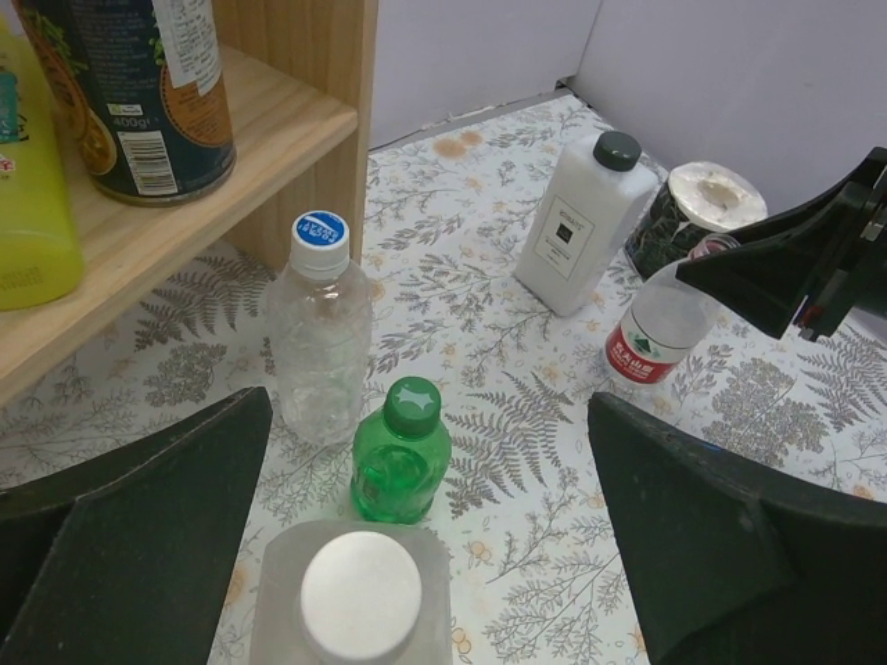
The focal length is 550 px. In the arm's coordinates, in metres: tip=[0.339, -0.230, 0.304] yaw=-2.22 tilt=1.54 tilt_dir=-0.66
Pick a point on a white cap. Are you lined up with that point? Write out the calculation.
White cap: at (362, 582)
Where the gripper would land if lowered straight down: (363, 615)
Gap right in the picture: about -0.012 m
Gap up in the picture: about -0.033 m (measured in the arm's xy plane; from this camera angle, the point appears above the landing spot)
Picture right, in the arm's axes = (cos(yaw), sin(yaw)) = (cos(-2.22), sin(-2.22)) = (-0.605, -0.797)
Picture up, in the arm's axes = (-sin(yaw), cos(yaw)) = (0.797, -0.605)
Move = gap right * picture right + gap up * picture up = -0.012 * (-0.605, -0.797) + (-0.033) * (0.797, -0.605) = (-0.019, 0.030) m
Target = tip + move = (0.339, -0.230) + (-0.019, 0.030) = (0.320, -0.200) m
Distance to move = sqrt((-0.019)^2 + 0.030^2) = 0.036 m
Lined up (within 0.02 m)? 0.036 >= 0.02, so no
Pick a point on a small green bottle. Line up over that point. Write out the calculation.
Small green bottle: at (402, 442)
Where the gripper would land if lowered straight down: (363, 615)
Gap right in the picture: about 0.007 m
Gap up in the picture: about 0.060 m
Picture right, in the arm's axes = (cos(yaw), sin(yaw)) = (cos(-2.22), sin(-2.22)) = (-0.605, -0.797)
Picture up, in the arm's axes = (-sin(yaw), cos(yaw)) = (0.797, -0.605)
Move = gap right * picture right + gap up * picture up = 0.007 * (-0.605, -0.797) + 0.060 * (0.797, -0.605) = (0.044, -0.042) m
Target = tip + move = (0.339, -0.230) + (0.044, -0.042) = (0.383, -0.272) m
Distance to move = sqrt(0.044^2 + (-0.042)^2) = 0.061 m
Lined up already (within 0.02 m)? 0.061 >= 0.02, so no
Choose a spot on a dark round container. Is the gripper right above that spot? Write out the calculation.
Dark round container: at (130, 65)
Where the gripper would land if lowered straight down: (363, 615)
Gap right in the picture: about -0.121 m
Gap up in the picture: about 0.137 m
Picture right, in the arm's axes = (cos(yaw), sin(yaw)) = (cos(-2.22), sin(-2.22)) = (-0.605, -0.797)
Picture up, in the arm's axes = (-sin(yaw), cos(yaw)) = (0.797, -0.605)
Move = gap right * picture right + gap up * picture up = -0.121 * (-0.605, -0.797) + 0.137 * (0.797, -0.605) = (0.182, 0.014) m
Target = tip + move = (0.339, -0.230) + (0.182, 0.014) = (0.521, -0.216) m
Distance to move = sqrt(0.182^2 + 0.014^2) = 0.183 m
Lined up (within 0.02 m)? 0.183 >= 0.02, so no
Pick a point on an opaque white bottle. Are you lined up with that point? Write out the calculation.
Opaque white bottle: at (599, 190)
Where the gripper would land if lowered straight down: (363, 615)
Gap right in the picture: about 0.155 m
Gap up in the picture: about 0.283 m
Picture right, in the arm's axes = (cos(yaw), sin(yaw)) = (cos(-2.22), sin(-2.22)) = (-0.605, -0.797)
Picture up, in the arm's axes = (-sin(yaw), cos(yaw)) = (0.797, -0.605)
Move = gap right * picture right + gap up * picture up = 0.155 * (-0.605, -0.797) + 0.283 * (0.797, -0.605) = (0.132, -0.295) m
Target = tip + move = (0.339, -0.230) + (0.132, -0.295) = (0.471, -0.525) m
Distance to move = sqrt(0.132^2 + (-0.295)^2) = 0.323 m
Lined up (within 0.02 m)? 0.323 >= 0.02, so no
